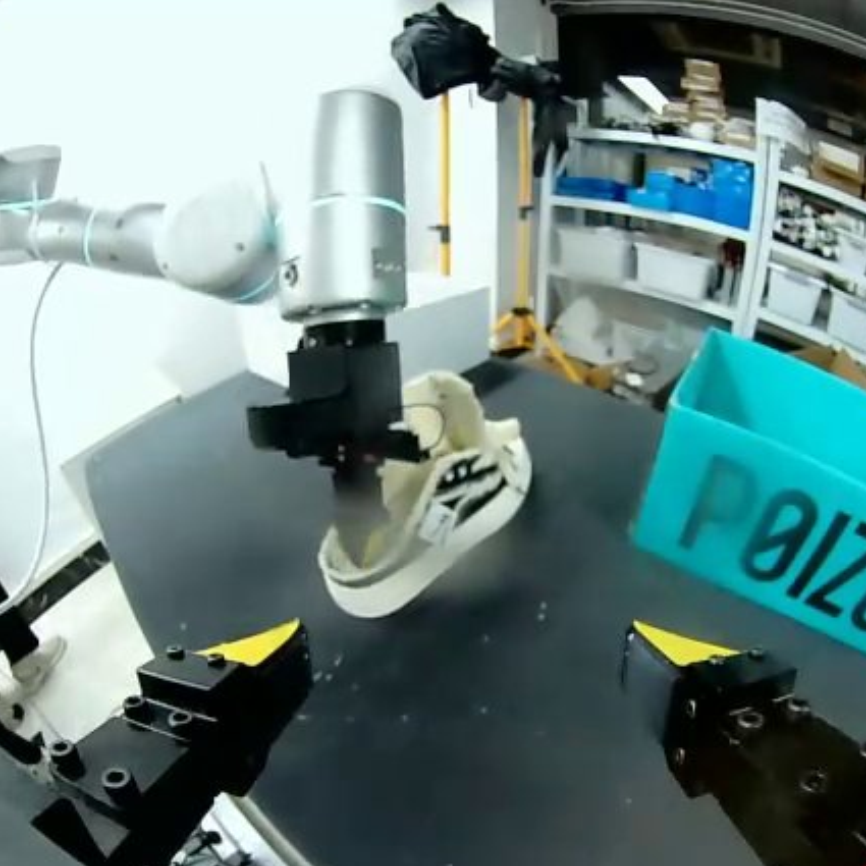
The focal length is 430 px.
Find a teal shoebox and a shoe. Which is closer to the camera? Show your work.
Teal shoebox: pixel (805, 496), depth ≈ 26.0 cm
Shoe: pixel (449, 502), depth ≈ 35.6 cm
Compare the depths: 26.0 < 35.6
Closer to the camera: teal shoebox
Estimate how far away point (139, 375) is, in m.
1.156
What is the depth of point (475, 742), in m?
0.255
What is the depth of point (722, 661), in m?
0.077
